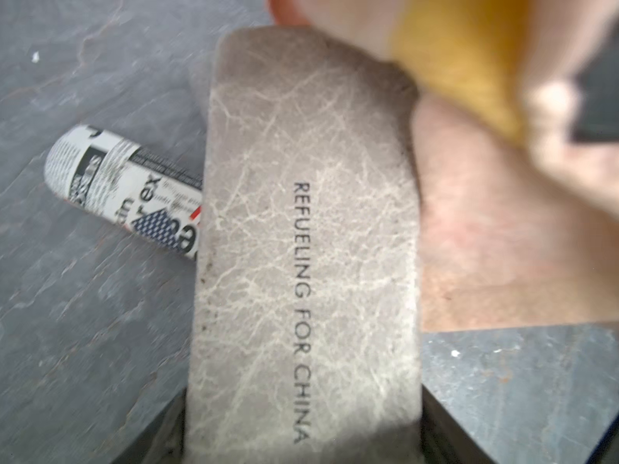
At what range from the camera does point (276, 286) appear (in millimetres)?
80

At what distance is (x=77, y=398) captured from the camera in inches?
6.89

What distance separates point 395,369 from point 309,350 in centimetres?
2.6

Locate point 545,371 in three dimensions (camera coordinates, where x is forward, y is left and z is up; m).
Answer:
(0.228, -0.204, -0.113)

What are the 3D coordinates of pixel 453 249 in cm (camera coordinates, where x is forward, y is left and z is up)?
(8.4, -4.6, -0.5)

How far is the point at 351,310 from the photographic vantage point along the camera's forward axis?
0.080 meters

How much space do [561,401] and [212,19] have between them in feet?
1.691

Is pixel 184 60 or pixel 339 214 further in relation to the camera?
pixel 184 60

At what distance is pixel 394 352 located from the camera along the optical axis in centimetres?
7.9

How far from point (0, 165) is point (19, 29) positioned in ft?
0.547

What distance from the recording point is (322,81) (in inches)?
3.36

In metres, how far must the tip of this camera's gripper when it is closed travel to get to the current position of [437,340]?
0.175

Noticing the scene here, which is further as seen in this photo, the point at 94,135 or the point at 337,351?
the point at 94,135

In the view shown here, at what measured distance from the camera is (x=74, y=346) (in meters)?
0.185

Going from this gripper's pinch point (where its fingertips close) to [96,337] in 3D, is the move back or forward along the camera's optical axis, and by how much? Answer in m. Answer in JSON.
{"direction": "forward", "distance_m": 0.094}

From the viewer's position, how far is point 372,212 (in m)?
0.083

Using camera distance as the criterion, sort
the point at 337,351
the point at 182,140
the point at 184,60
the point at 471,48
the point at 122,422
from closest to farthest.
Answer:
the point at 471,48 < the point at 337,351 < the point at 122,422 < the point at 182,140 < the point at 184,60

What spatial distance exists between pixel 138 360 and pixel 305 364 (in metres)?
0.176

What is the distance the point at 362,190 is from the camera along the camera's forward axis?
83 mm

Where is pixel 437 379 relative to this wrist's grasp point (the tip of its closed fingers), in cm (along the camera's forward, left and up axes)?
(11.8, -10.7, -6.2)

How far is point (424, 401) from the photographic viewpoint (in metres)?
0.081

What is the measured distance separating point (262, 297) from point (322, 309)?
0.019m

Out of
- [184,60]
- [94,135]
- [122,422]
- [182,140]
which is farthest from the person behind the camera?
[184,60]

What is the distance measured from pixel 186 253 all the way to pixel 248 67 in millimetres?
149

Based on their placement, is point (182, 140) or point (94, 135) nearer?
point (94, 135)

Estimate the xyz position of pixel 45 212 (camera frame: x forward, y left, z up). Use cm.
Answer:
(21.5, 22.6, 1.6)

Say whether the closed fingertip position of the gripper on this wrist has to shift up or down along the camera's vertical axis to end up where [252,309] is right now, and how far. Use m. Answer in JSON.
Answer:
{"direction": "up", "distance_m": 0.029}
